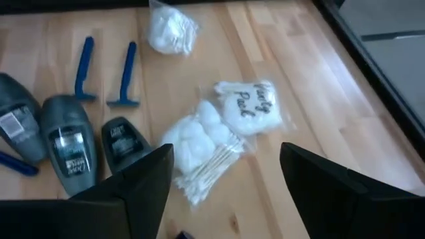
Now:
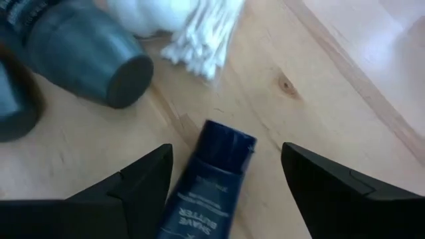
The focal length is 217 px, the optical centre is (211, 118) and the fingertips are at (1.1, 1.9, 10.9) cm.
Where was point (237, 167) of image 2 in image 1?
out of view
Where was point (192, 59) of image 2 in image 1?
[188, 191]
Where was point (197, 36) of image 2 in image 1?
[195, 181]
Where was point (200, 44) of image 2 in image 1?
[195, 186]
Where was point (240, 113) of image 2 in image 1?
[203, 231]
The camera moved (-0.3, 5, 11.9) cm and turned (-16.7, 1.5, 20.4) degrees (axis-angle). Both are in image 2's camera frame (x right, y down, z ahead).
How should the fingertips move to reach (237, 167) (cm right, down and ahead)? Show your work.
In image 1: out of view, so can't triangulate
Estimated depth ≈ 10.1 cm
Right of the camera = (x - centre x) * depth / focal length = (237 - 211) * 10.1 / 217 = 1.2 cm
Down from the camera = (y - centre y) * depth / focal length = (167 - 118) * 10.1 / 217 = 2.3 cm
Offset = (right, down, depth) - fingertips = (1.2, 2.3, 10.1) - (1.1, 1.9, 10.9) = (0.1, 0.4, -0.8) cm
Is that point where the fingertips would close? yes
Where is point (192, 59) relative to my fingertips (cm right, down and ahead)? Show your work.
In image 1: (188, 191)
Lens distortion: small
With the camera's turn undone = (188, 191) rotated by (16.7, -1.5, -20.4) degrees = (198, 131)
Shift in y = 131 - 59 = 72 px
Pixels from centre = 131 - 118 = 13 px
Depth = (focal length * move down - pixels from centre * move ahead) / shift = (217 * 5 - 13 * 11.9) / 72 = (1085 - 154.7) / 72 = 930.3 / 72 = 12.9 cm
Right of the camera = (x - centre x) * depth / focal length = (192 - 211) * 12.9 / 217 = -1.1 cm
Down from the camera = (y - centre y) * depth / focal length = (59 - 118) * 12.9 / 217 = -3.5 cm
Offset = (right, down, depth) - fingertips = (-1.1, -3.5, 12.9) - (1.1, 1.9, 10.9) = (-2.2, -5.4, 2.0) cm
Is that point where the fingertips would close? no
